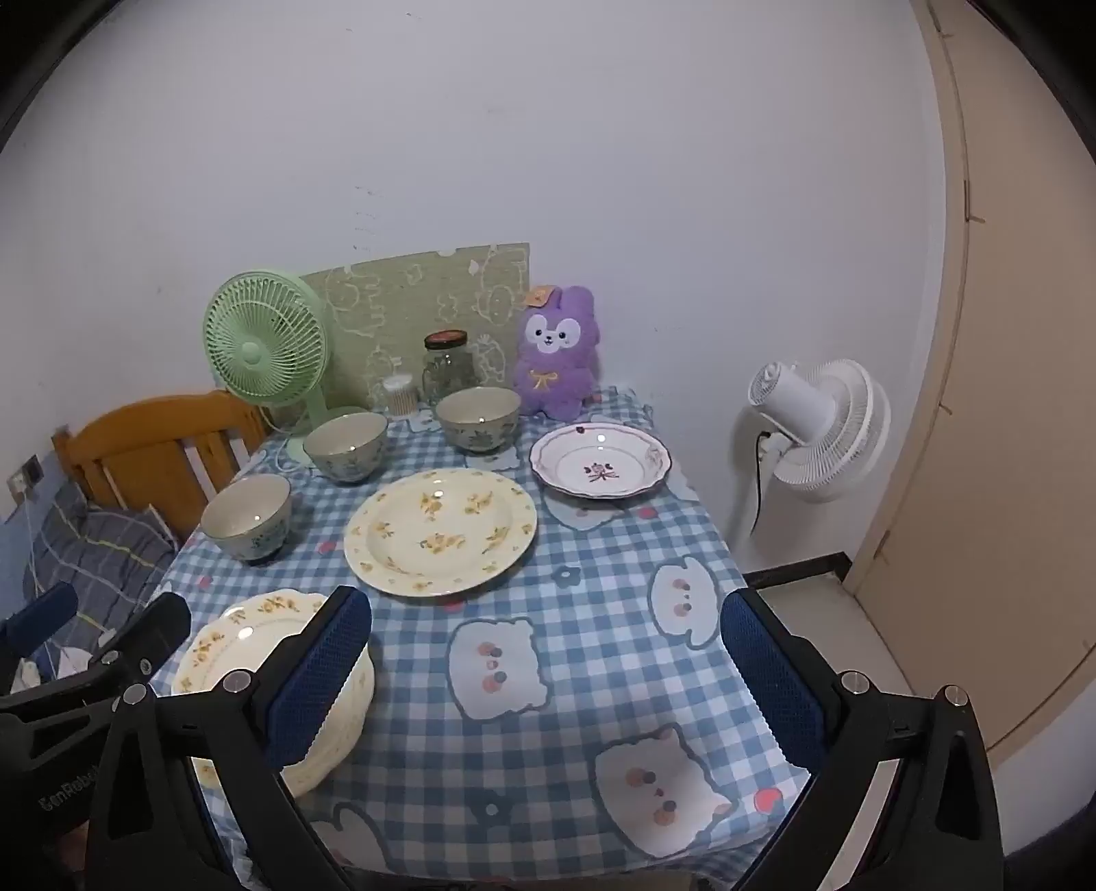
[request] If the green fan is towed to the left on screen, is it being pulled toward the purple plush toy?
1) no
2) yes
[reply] 1
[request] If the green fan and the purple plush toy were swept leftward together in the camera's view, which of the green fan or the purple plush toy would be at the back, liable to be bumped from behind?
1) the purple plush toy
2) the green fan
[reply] 1
